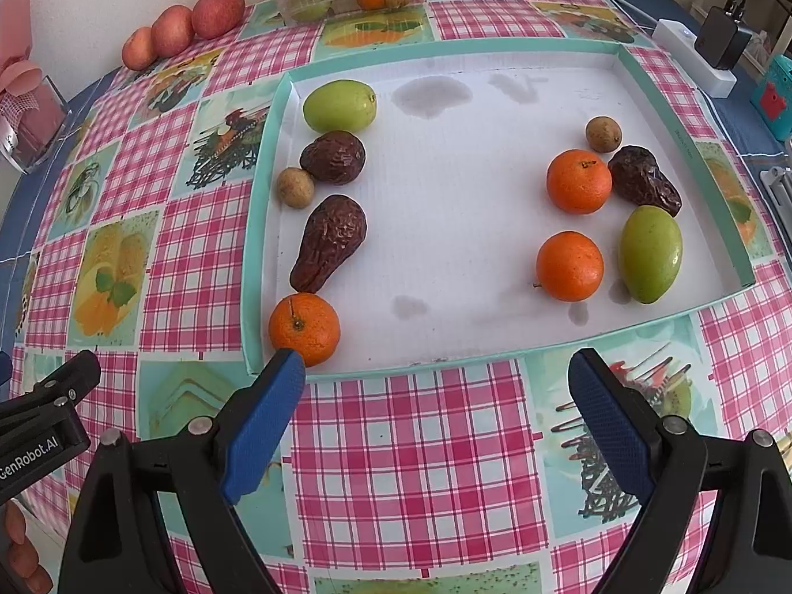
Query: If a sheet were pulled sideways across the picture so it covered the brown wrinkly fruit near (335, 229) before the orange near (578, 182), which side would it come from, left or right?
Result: Left
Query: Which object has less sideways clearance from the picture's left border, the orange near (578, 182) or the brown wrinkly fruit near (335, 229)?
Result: The brown wrinkly fruit
